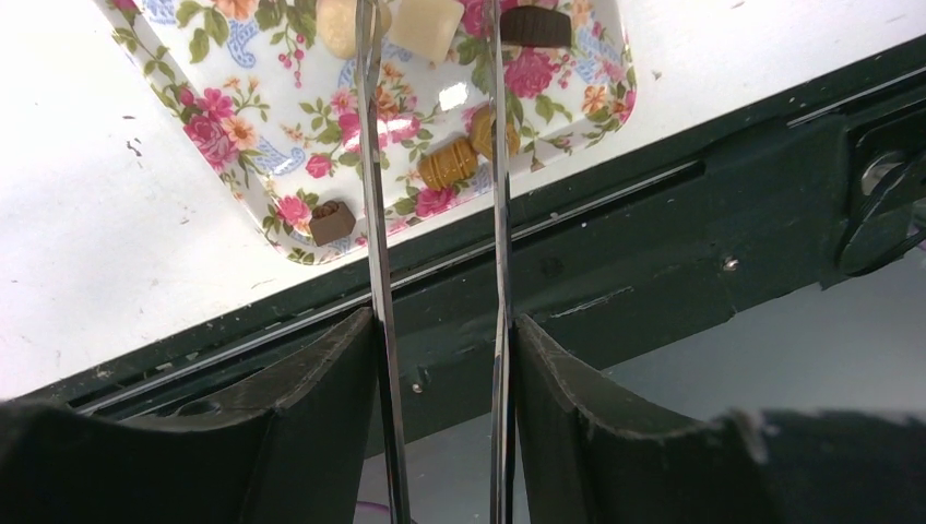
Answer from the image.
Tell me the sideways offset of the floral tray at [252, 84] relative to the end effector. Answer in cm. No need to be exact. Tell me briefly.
That's 10 cm left.

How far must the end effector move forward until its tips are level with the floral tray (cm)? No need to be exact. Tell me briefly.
Around 13 cm forward.

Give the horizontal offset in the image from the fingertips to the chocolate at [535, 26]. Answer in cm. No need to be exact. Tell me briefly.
About 4 cm right, I think.

